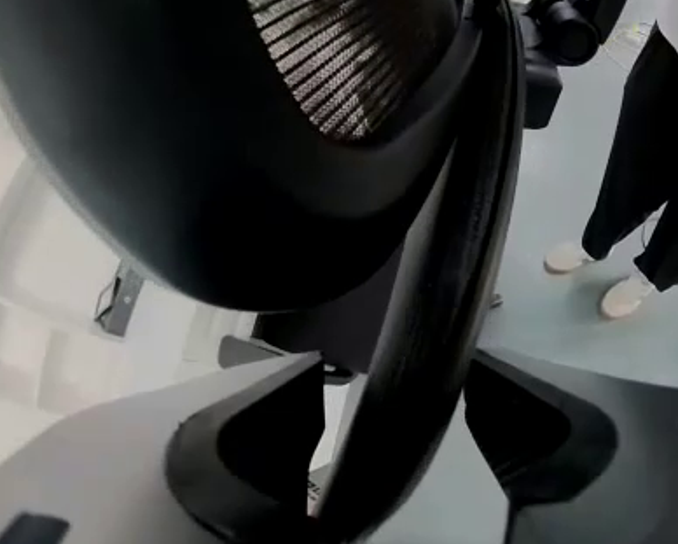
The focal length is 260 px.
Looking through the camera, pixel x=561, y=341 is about 744 mm away.
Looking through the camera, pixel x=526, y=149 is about 1007 mm away.
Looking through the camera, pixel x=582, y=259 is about 761 mm away.
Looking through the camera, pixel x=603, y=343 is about 651 mm away.
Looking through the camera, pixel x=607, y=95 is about 777 mm away.
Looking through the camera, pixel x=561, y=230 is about 835 mm away.
